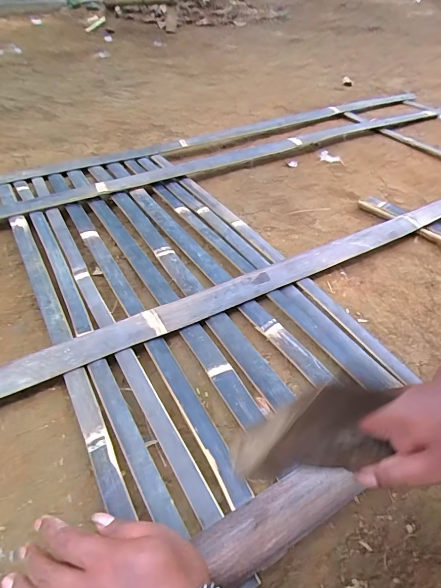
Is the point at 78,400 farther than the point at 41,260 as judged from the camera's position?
No

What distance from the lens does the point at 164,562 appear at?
0.29 meters

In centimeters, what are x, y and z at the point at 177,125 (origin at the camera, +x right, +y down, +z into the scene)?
(-13.0, -51.1, 114.1)

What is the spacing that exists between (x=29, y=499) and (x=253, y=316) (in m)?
0.35

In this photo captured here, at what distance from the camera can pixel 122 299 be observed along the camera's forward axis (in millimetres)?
571

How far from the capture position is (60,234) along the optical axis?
685mm

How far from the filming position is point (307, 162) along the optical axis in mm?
999

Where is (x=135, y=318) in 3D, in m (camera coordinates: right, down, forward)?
(-0.119, 0.034, 0.527)

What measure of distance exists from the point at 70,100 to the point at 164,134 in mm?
381

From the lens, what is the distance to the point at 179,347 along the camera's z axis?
1.736 ft

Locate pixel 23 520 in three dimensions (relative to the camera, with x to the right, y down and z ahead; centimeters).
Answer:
(-19.3, 22.1, 36.6)

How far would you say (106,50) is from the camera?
1.67m

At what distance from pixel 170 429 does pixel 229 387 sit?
0.296 feet

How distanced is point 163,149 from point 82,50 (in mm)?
1120

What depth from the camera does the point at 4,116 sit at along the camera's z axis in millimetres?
1103

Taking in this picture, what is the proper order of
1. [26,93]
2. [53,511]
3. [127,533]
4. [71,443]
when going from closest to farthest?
[127,533]
[53,511]
[71,443]
[26,93]

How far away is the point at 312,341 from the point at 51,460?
36.2 cm

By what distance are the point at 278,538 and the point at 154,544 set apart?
12.0 cm

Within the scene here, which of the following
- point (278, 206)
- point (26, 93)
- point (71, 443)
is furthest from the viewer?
point (26, 93)

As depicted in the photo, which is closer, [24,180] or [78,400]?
[78,400]

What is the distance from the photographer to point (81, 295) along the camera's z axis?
57.1cm

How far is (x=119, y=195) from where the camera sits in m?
0.79

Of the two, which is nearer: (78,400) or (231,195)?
(78,400)
